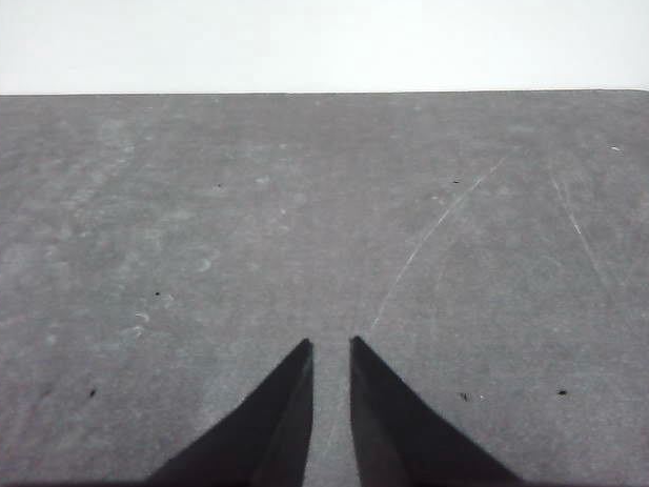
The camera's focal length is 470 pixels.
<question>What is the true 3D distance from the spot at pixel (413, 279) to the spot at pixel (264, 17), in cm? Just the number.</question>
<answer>44.3</answer>
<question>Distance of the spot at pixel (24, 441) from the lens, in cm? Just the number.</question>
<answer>23.1</answer>
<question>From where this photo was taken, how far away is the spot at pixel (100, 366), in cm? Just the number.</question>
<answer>27.0</answer>
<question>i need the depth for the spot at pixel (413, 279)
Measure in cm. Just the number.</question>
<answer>33.3</answer>
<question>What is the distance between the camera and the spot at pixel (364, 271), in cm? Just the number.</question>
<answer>34.0</answer>
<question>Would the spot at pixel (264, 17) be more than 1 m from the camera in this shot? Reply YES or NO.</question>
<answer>NO.</answer>
